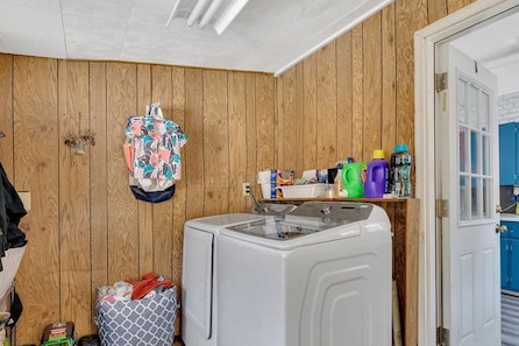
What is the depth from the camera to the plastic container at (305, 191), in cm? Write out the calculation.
Edges: (281, 193), (330, 189)
Physical size across the line of sight ≈ 36.1 cm
Size in the image = sqrt((330 - 281)^2 + (193 - 189)^2) = 49 px
Focal length ≈ 330 px
Depth = focal length * physical size / size in the image = 330 * 36.1 / 49 = 243.1 cm
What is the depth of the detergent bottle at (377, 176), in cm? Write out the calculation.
Edges: (378, 149), (374, 198)
Physical size across the line of sight ≈ 29.8 cm
Size in the image = sqrt((378 - 374)^2 + (198 - 149)^2) = 49 px
Depth = focal length * physical size / size in the image = 330 * 29.8 / 49 = 200.7 cm
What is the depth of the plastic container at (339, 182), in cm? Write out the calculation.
Edges: (338, 167), (338, 198)
Physical size across the line of sight ≈ 21.4 cm
Size in the image = 198 - 167 = 31 px
Depth = focal length * physical size / size in the image = 330 * 21.4 / 31 = 227.8 cm
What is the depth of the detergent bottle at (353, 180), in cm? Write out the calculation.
Edges: (353, 161), (353, 198)
Physical size across the line of sight ≈ 23.7 cm
Size in the image = 198 - 161 = 37 px
Depth = focal length * physical size / size in the image = 330 * 23.7 / 37 = 211.4 cm
